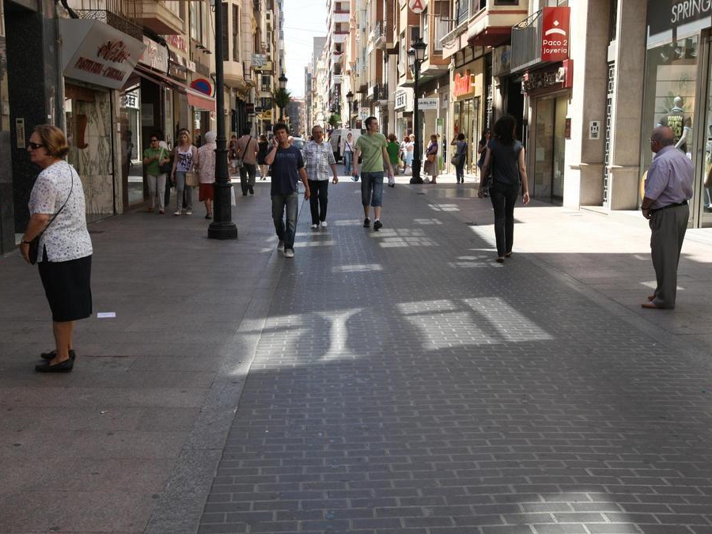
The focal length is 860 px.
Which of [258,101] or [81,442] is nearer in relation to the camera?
[81,442]

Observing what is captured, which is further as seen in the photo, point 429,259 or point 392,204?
point 392,204

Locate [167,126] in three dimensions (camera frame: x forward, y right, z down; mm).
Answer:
(23926, -5300, -3955)

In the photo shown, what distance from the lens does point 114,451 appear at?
434 centimetres

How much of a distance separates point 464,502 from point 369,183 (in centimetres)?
1102

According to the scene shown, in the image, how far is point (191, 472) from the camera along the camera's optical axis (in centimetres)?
408

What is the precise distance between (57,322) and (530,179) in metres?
19.8

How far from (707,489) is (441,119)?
125ft

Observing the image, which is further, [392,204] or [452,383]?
[392,204]

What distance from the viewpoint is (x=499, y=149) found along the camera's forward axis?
36.3ft

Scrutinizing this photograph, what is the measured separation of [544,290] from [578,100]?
422 inches

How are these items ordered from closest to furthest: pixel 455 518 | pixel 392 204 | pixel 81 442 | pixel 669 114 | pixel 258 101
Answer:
pixel 455 518 → pixel 81 442 → pixel 669 114 → pixel 392 204 → pixel 258 101

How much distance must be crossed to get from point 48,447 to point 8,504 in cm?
70

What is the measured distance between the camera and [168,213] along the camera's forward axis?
711 inches

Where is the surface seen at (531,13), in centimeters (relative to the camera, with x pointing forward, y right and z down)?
(2314, 469, -680)

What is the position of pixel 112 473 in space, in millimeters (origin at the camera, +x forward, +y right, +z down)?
(4053, -1160, 984)

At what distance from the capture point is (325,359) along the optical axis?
621cm

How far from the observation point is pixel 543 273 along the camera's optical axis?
10.2 meters

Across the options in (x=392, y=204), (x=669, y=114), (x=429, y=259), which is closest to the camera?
(x=429, y=259)

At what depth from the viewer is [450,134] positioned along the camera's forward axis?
37224 millimetres

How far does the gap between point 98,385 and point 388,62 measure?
53.2 m

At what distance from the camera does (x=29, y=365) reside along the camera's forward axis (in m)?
5.96

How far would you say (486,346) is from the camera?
6608mm
